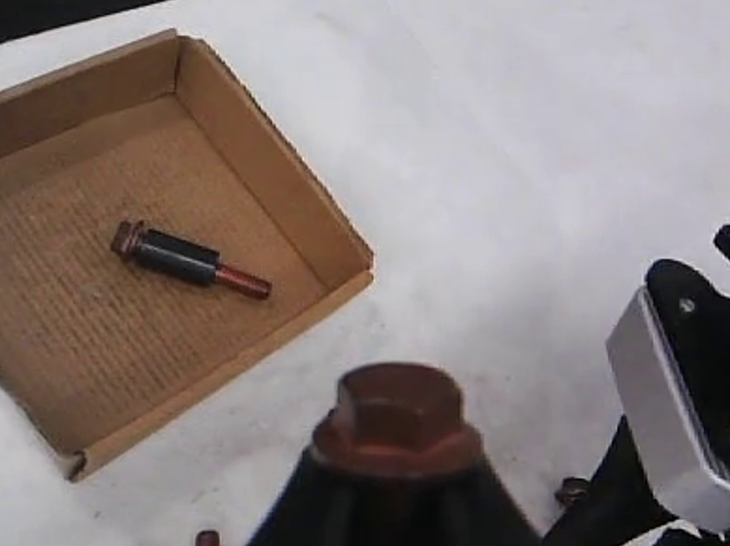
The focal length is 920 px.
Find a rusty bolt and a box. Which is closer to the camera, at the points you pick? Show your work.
Rusty bolt: at (398, 426), depth ≈ 10.1 cm
Box: at (25, 102), depth ≈ 40.5 cm
Comparison: 10.1 < 40.5
Answer: rusty bolt
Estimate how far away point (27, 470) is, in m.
0.369
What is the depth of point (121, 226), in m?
0.416
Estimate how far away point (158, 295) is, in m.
0.422
